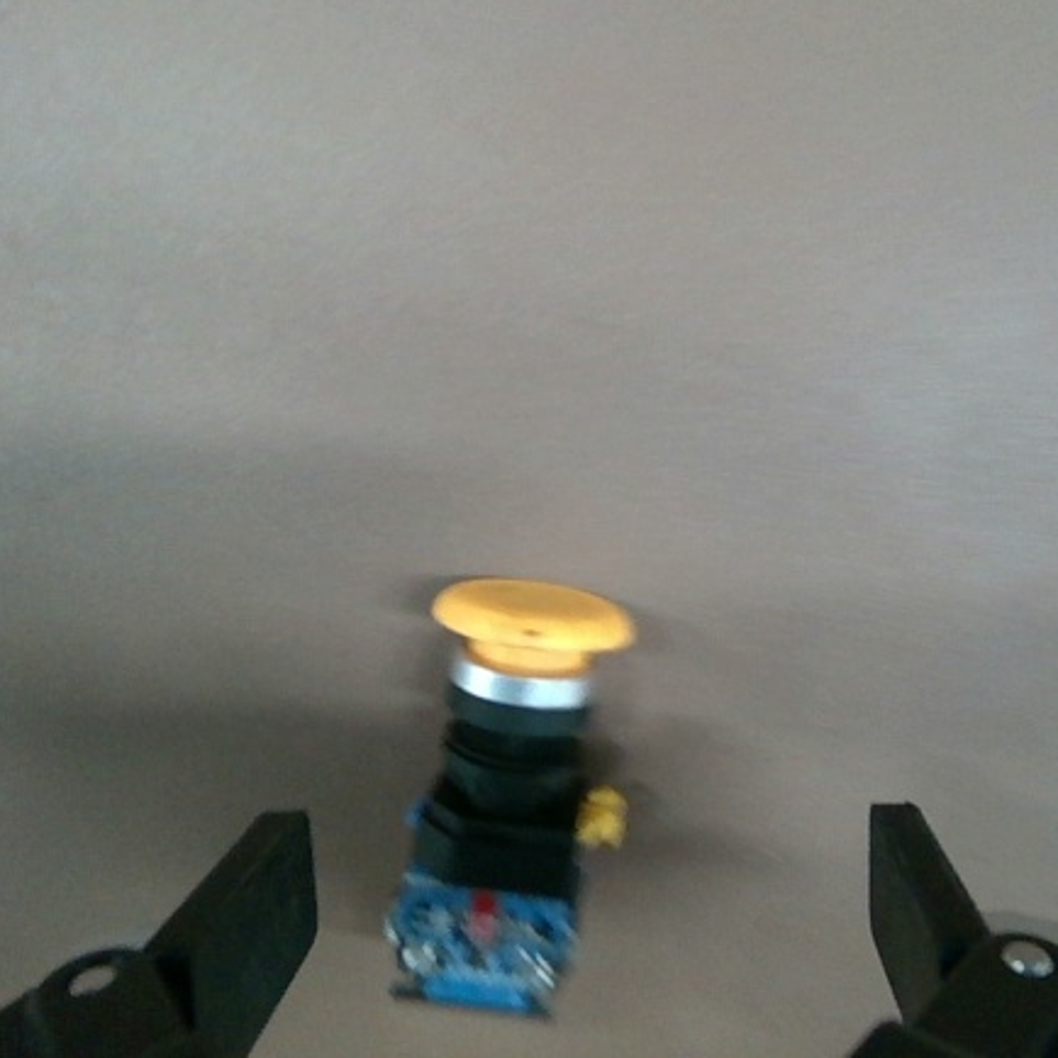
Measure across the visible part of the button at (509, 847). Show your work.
True span ≈ 8.7 cm
Edges: (486, 1009), (548, 584)
Apparent span = sqrt((548 - 486)^2 + (1009 - 584)^2) = 429 px
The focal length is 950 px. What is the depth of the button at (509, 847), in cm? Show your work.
Depth = focal length * true span / apparent span = 950 * 8.7 / 429 = 19.3 cm
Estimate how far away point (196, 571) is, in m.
0.206
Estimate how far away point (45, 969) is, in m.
0.207
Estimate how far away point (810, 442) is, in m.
0.207
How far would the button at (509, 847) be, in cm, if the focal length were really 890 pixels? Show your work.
Depth = focal length * true span / apparent span = 890 * 8.7 / 429 = 18.0 cm
